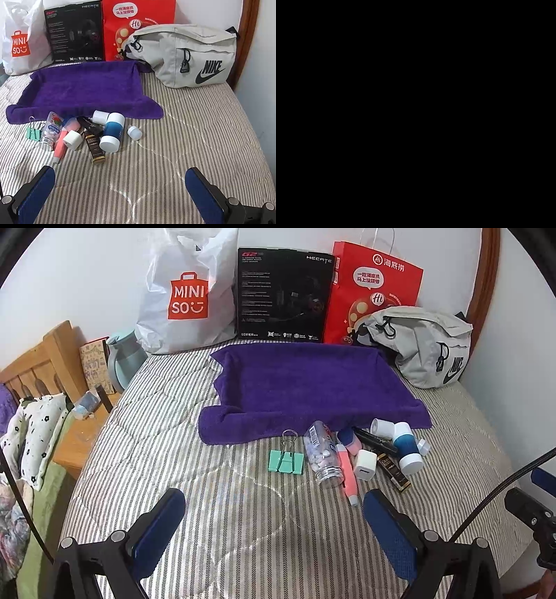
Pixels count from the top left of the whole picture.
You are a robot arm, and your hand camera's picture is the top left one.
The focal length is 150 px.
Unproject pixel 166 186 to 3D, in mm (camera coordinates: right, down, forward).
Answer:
(52, 127, 239)

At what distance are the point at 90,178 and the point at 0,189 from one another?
0.642 feet

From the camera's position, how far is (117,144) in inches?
10.48

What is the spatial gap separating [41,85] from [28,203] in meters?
0.460

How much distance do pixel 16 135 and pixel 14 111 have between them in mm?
64

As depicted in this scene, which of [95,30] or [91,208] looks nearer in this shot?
[91,208]

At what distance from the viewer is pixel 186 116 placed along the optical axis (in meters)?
0.363

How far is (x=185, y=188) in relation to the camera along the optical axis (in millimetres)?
237

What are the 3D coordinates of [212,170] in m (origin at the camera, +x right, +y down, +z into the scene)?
(0.152, 0.112, 0.264)

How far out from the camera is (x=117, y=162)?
0.267 meters

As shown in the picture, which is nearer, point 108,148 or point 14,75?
point 108,148

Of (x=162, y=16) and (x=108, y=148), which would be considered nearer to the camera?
(x=108, y=148)

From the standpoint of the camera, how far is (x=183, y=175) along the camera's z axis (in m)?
0.255

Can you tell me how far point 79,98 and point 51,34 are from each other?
30.6 centimetres

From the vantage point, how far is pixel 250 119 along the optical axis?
0.561m

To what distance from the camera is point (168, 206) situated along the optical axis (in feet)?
0.697

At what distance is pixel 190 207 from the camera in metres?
0.210

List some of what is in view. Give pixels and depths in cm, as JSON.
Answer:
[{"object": "dark box", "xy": [95, 149], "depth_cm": 27.0}, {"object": "white charger cube", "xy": [72, 140], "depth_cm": 26.5}, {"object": "grey Nike pouch", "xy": [189, 54], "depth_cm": 36.0}, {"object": "small white cap", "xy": [134, 132], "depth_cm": 29.6}, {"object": "green binder clip", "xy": [33, 132], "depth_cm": 27.9}, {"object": "purple towel", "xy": [85, 89], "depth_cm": 41.1}]
